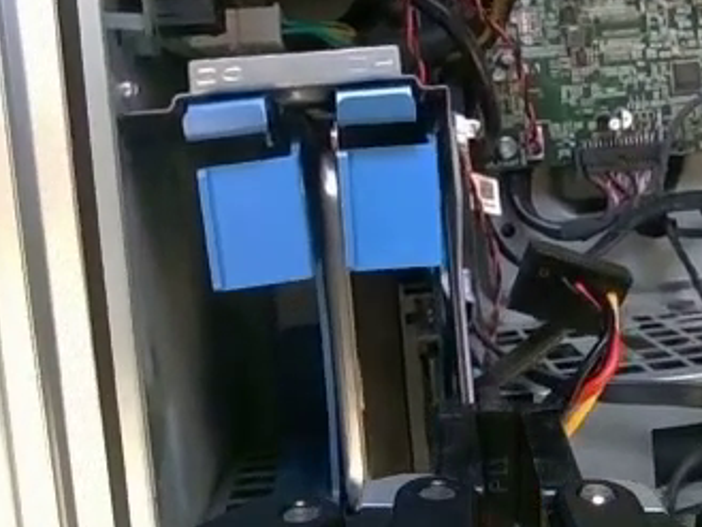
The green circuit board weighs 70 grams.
Input: Out of point (x=7, y=11) and the point at pixel (x=395, y=376), which one is the farther away?
Output: point (x=7, y=11)
Input: So how far away from us is point (x=666, y=105) in this picture? Give it in mm. Number only.
Output: 312
Input: What distance separates point (x=141, y=289) from the camera? Give it in mm. Number only.
Output: 187
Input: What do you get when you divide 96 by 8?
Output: Dividing 96 by 8 gives 12.
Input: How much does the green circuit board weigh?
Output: 70 grams
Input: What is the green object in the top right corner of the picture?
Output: A circuit board
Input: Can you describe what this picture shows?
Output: It shows the inside of an opened electronic device, with two blue tabs in a metal bay on the left, a green circuit board at the top right, and various cables, with dark gripper parts along the bottom edge.
Input: Is point (x=700, y=165) more in the foreground than point (x=126, y=496)?
Output: No.
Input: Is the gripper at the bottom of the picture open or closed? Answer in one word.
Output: Closed
